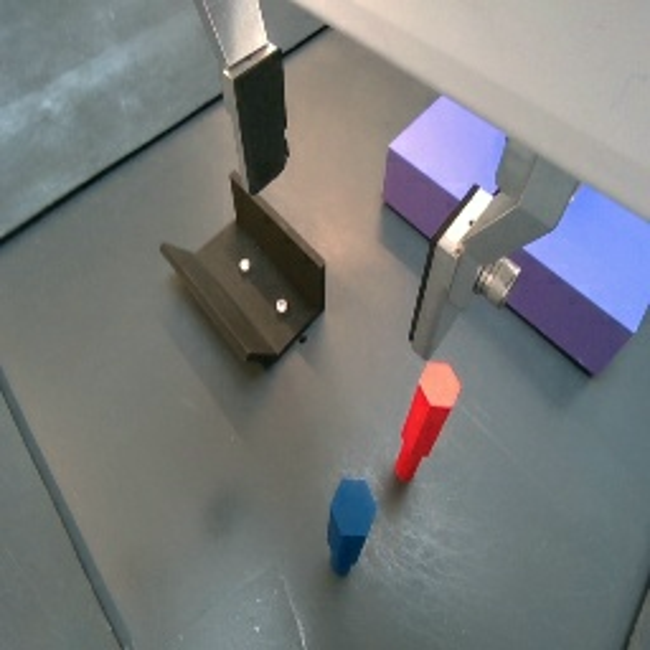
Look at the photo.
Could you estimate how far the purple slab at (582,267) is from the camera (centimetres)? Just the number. 31.3
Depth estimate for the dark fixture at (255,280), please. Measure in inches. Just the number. 14.4
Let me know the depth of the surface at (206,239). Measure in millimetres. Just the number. 397
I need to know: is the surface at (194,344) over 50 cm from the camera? No.
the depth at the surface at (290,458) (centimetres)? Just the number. 30.1
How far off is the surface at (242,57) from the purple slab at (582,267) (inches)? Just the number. 11.7
